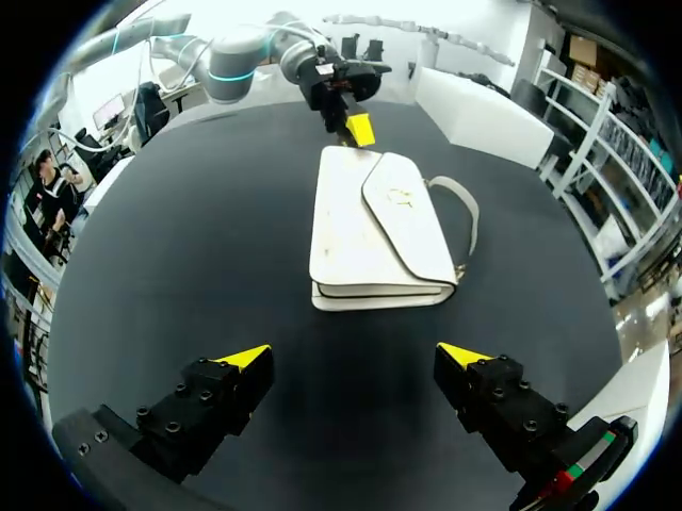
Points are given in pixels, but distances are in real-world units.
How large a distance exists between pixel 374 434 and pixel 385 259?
0.156m

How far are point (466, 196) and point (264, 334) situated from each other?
352 mm

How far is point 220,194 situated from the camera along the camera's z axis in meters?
0.301

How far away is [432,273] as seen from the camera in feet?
0.601

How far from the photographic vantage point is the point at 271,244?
0.255 metres

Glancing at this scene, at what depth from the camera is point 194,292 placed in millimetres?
213

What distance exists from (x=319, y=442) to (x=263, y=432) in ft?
0.164

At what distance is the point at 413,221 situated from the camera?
21.2 cm

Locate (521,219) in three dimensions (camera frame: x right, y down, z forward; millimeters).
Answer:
(310, -82, 324)

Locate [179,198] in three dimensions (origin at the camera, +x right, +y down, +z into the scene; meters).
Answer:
(-0.302, -0.115, 0.296)

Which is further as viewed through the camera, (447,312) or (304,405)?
(447,312)

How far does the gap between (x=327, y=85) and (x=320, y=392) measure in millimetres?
364

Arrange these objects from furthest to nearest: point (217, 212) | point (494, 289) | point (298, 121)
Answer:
1. point (298, 121)
2. point (217, 212)
3. point (494, 289)

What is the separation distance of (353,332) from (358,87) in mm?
339

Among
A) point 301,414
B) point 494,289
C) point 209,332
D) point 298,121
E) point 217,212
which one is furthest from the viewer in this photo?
point 298,121

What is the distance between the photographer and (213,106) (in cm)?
59.1

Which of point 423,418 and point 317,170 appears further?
point 317,170

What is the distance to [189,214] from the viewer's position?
276 millimetres

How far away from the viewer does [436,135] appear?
46.0 centimetres

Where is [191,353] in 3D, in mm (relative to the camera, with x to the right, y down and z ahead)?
(-167, 92, 176)

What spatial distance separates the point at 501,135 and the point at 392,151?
1.016 ft

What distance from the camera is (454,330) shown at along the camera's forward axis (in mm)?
213

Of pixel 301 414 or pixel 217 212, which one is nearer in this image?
pixel 301 414
